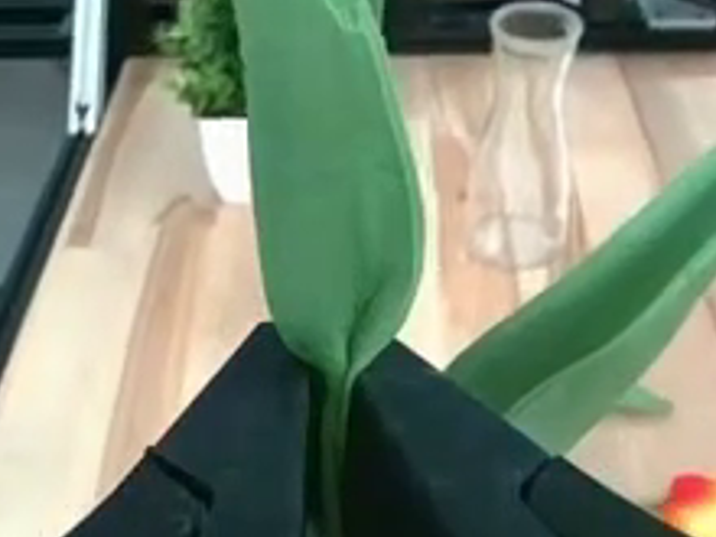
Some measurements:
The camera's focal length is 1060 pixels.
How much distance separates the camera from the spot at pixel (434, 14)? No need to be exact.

The camera is 82 cm from the spot at pixel (434, 14).

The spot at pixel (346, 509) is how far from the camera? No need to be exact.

Close to 10 cm.

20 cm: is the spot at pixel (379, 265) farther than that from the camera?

No.

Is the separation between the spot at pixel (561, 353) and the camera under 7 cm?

No.

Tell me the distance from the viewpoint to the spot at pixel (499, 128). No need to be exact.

59 cm, roughly.

